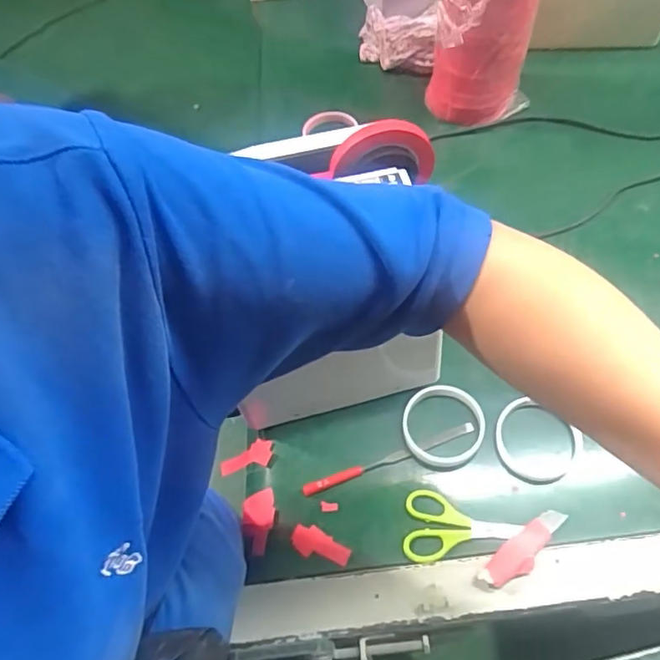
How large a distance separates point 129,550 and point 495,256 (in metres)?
0.21

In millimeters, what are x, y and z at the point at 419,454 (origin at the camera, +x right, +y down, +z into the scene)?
(92, 126, 552)

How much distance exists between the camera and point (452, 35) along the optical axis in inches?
25.51

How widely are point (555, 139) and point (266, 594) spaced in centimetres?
69.1

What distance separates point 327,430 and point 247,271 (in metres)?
0.38

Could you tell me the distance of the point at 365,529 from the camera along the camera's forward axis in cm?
53.0

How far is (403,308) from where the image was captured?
0.869ft

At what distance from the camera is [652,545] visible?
48.1 cm

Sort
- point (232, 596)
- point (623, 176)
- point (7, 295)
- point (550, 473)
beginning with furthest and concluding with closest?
1. point (623, 176)
2. point (550, 473)
3. point (232, 596)
4. point (7, 295)

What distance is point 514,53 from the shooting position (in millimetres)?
701

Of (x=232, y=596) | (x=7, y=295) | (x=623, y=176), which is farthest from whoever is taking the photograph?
(x=623, y=176)

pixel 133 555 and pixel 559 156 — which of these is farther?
pixel 559 156

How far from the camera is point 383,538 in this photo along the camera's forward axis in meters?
0.52

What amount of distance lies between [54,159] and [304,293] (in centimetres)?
10.6

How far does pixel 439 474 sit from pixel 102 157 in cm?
44.6

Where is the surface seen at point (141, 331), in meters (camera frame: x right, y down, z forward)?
(-0.071, 0.000, 0.216)

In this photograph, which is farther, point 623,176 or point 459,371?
point 623,176

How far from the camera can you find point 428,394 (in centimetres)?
58.4

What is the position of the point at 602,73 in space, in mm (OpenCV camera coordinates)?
(435, -408, 815)

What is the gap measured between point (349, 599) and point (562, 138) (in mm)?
667

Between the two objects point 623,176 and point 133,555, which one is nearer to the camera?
point 133,555

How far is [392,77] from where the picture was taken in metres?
0.88

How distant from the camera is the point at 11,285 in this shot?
188mm
